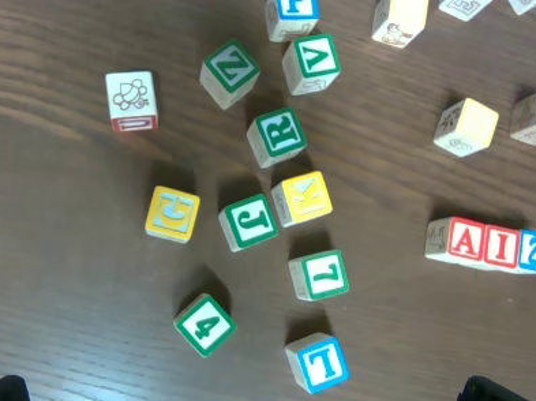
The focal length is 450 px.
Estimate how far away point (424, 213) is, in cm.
35.2
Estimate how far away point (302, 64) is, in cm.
31.0
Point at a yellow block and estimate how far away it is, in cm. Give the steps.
Location: (175, 205)
Endpoints: (166, 238), (178, 192)
Size in the image = sqrt((178 - 166)^2 + (238 - 192)^2) = 48 px
Actual size: about 3.1 cm
Distance from the camera = focal length * actual size / size in the image = 450 * 3.1 / 48 = 29.1 cm
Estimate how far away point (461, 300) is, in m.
0.352
